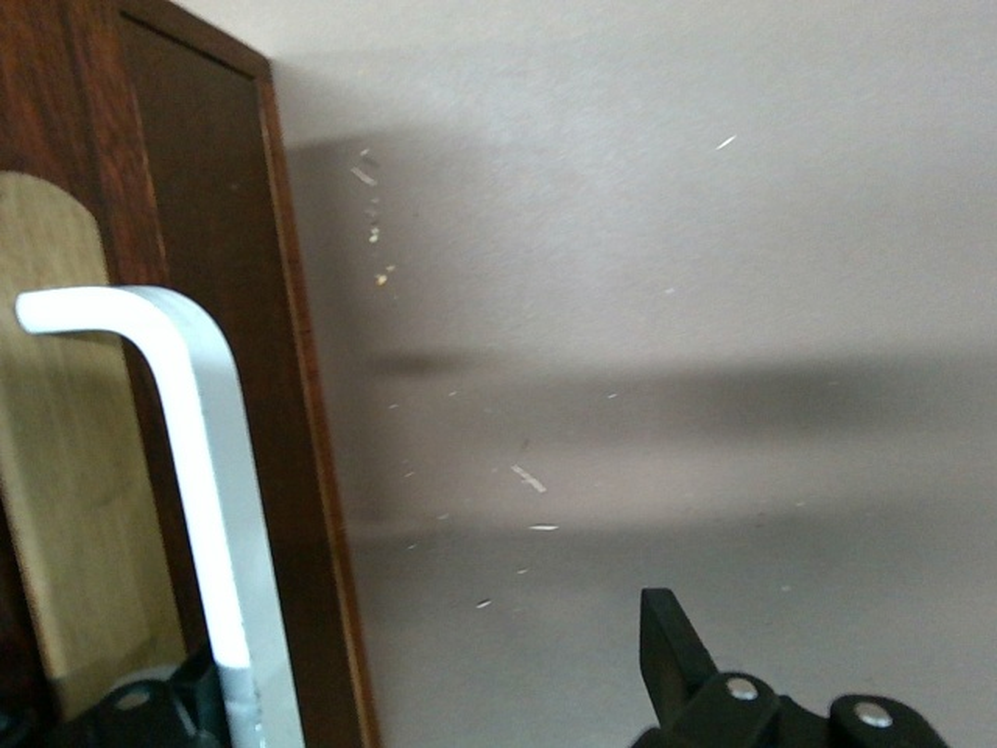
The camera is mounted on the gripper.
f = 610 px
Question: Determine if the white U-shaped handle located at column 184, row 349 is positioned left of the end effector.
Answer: yes

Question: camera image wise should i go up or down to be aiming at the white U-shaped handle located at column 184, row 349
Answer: up

